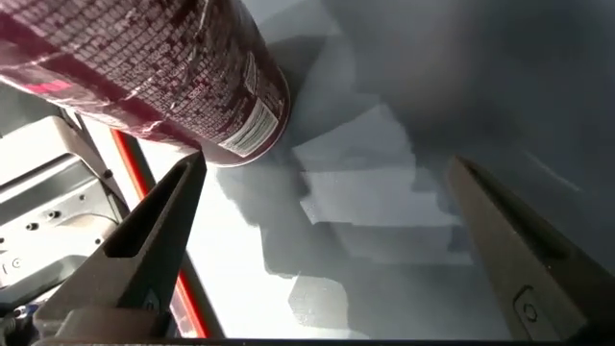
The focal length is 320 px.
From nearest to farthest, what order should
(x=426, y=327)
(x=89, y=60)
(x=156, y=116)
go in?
1. (x=89, y=60)
2. (x=156, y=116)
3. (x=426, y=327)

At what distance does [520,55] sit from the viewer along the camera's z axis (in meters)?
0.160

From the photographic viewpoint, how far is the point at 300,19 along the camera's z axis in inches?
7.27

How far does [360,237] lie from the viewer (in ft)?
0.532

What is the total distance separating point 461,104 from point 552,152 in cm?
4.8

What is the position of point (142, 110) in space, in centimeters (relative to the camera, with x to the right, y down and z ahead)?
(-4.7, -1.8, 9.0)

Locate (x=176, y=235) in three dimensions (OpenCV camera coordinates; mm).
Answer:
(-39, 19, 95)

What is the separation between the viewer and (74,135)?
0.187 metres

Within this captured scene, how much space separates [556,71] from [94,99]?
0.198 metres

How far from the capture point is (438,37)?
0.552 ft

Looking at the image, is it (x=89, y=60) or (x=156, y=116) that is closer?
(x=89, y=60)

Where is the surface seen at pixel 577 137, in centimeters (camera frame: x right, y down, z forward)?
(13.2, -1.7, 15.1)

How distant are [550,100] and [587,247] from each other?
0.073 meters

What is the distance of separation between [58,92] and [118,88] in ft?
0.041

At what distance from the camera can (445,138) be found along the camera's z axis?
162 mm

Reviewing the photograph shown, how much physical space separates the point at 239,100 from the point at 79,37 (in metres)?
0.063

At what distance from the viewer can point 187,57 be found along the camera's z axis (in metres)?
0.084

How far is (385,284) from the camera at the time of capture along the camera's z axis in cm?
15.7

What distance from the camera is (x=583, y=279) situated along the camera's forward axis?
70 millimetres

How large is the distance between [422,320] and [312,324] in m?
0.054

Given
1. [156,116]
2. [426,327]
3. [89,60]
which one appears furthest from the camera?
[426,327]

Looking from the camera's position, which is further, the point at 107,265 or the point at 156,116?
the point at 156,116

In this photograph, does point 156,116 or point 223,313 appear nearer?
point 156,116
